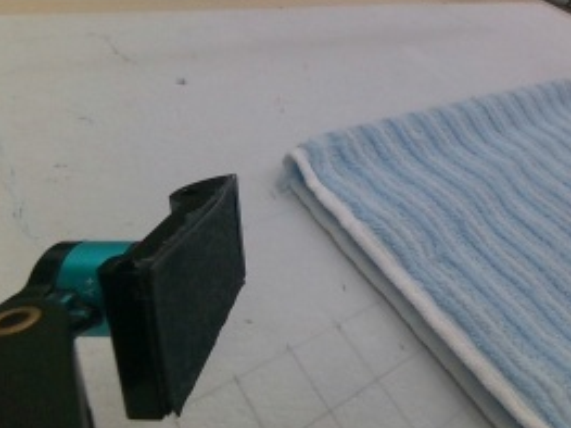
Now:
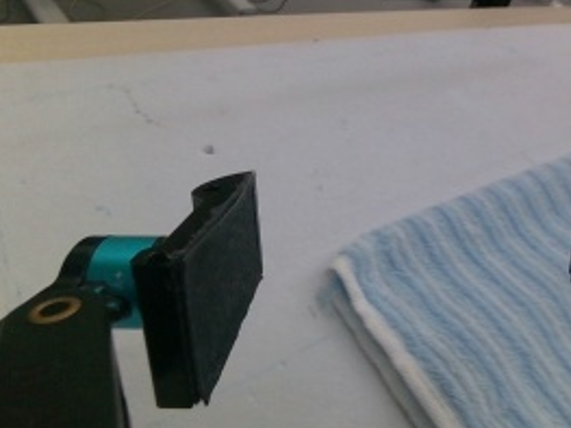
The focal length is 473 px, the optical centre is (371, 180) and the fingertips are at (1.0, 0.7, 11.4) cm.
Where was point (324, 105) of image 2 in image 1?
[287, 54]
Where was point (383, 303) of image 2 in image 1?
[334, 185]
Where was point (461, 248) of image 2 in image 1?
[406, 149]
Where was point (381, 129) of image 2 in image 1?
[338, 69]
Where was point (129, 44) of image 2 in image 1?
[108, 7]
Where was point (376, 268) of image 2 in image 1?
[329, 160]
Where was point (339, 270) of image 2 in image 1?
[296, 157]
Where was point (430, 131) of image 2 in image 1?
[384, 71]
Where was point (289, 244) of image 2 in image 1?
[252, 145]
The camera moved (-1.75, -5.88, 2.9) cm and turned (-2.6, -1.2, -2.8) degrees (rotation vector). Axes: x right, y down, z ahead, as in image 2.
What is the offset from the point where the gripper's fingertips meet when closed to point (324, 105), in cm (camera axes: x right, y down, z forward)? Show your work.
Same point in image 1: (287, 54)
Lens distortion: small
Corrected for the turn = (287, 54) rotated by (2.6, 1.2, 2.8) degrees = (303, 27)
Disparity in y = 27 - 105 = -78 px
Pixels from centre = 27 - 180 = -153 px
Depth = (focal length * move down - pixels from centre * move ahead) / disparity = (473 * (-5.88) - (-153) * 2.9) / (-78) = (-2781.24 - (-443.7)) / (-78) = -2337.54 / (-78) = 30.0 cm
Right of the camera = (x - centre x) * depth / focal length = (324 - 371) * 30.0 / 473 = -3.0 cm
Down from the camera = (y - centre y) * depth / focal length = (105 - 180) * 30.0 / 473 = -4.8 cm
Offset = (right, down, depth) - fingertips = (-3.0, -4.8, 30.0) - (1.0, 0.7, 11.4) = (-4.0, -5.5, 18.6) cm
Would closing now pinch that exact spot? no
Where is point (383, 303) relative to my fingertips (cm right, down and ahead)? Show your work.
Same point in image 1: (334, 185)
Lens distortion: small
Corrected for the turn = (334, 185) rotated by (2.6, 1.2, 2.8) degrees = (344, 162)
Disparity in y = 162 - 303 = -141 px
Pixels from centre = 162 - 180 = -18 px
Depth = (focal length * move down - pixels from centre * move ahead) / disparity = (473 * (-5.88) - (-18) * 2.9) / (-141) = (-2781.24 - (-52.2)) / (-141) = -2729.04 / (-141) = 19.4 cm
Right of the camera = (x - centre x) * depth / focal length = (383 - 371) * 19.4 / 473 = 0.5 cm
Down from the camera = (y - centre y) * depth / focal length = (303 - 180) * 19.4 / 473 = 5.0 cm
Offset = (right, down, depth) - fingertips = (0.5, 5.0, 19.4) - (1.0, 0.7, 11.4) = (-0.5, 4.3, 8.0) cm
Would closing now pinch that exact spot? no
